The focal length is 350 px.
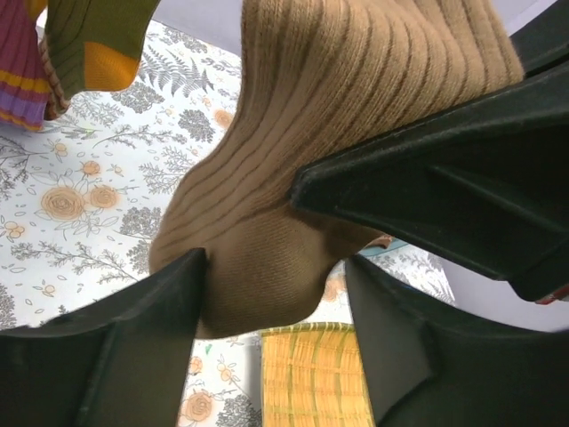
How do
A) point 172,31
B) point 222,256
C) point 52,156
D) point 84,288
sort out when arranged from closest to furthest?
point 222,256 < point 84,288 < point 52,156 < point 172,31

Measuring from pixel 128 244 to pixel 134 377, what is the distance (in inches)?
13.11

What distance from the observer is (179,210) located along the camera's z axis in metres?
0.140

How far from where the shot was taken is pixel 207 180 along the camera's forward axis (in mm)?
126

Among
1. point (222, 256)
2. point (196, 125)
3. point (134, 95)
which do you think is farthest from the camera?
point (196, 125)

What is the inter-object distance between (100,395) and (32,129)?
38.3 centimetres

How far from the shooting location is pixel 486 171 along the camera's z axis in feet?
0.299

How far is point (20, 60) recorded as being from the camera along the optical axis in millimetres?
308

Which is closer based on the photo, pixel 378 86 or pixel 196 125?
pixel 378 86

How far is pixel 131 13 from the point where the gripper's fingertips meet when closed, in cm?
24.5

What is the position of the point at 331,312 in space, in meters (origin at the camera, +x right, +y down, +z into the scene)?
(0.079, 0.142, 0.516)

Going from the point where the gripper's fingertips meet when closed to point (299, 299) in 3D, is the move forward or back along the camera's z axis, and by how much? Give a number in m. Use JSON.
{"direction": "back", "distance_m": 0.033}

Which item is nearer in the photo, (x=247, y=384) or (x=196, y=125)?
(x=247, y=384)

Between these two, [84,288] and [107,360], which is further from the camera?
[84,288]

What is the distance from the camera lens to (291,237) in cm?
11.0

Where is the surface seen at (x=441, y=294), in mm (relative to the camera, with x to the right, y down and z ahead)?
(338, 161, 714)

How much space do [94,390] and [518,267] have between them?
121 mm

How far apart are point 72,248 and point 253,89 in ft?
1.084

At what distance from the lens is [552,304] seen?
2.082ft

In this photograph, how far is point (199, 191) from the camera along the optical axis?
130 mm

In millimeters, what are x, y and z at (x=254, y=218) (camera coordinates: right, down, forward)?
(-7, 1, 111)

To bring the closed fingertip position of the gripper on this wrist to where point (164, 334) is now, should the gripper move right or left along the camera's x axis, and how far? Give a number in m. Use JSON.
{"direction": "left", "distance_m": 0.031}

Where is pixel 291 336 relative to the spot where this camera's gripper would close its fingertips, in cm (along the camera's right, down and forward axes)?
(1.8, 12.7, 27.3)

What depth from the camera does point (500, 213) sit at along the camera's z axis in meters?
0.101

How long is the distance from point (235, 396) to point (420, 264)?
489mm

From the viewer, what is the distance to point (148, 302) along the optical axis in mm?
89
